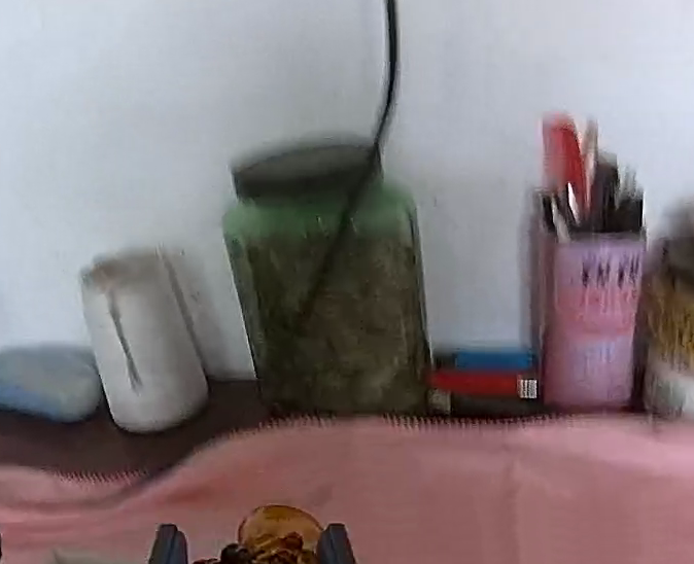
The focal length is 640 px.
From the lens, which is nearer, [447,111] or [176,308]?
[447,111]

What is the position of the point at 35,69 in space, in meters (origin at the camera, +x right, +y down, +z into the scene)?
(-0.214, -0.161, 0.398)

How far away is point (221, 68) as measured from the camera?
384mm

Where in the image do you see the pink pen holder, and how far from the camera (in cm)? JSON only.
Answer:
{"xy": [590, 324], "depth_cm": 34.3}

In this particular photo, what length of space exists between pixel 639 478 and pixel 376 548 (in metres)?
0.152

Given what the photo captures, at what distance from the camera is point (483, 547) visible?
28.7 centimetres

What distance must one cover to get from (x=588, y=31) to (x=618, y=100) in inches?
1.75

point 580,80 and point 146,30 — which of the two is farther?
point 146,30

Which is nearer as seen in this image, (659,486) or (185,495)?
(659,486)

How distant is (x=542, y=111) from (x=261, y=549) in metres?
0.322

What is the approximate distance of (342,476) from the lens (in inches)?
13.50

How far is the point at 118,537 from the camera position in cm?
31.8

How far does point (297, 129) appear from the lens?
15.49 inches

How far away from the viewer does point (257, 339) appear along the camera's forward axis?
38.5 centimetres

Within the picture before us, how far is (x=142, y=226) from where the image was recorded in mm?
441

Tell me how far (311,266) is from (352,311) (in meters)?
0.033

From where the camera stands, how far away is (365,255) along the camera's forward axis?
332 mm

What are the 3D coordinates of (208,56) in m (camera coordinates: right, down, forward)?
(-0.083, -0.147, 0.381)
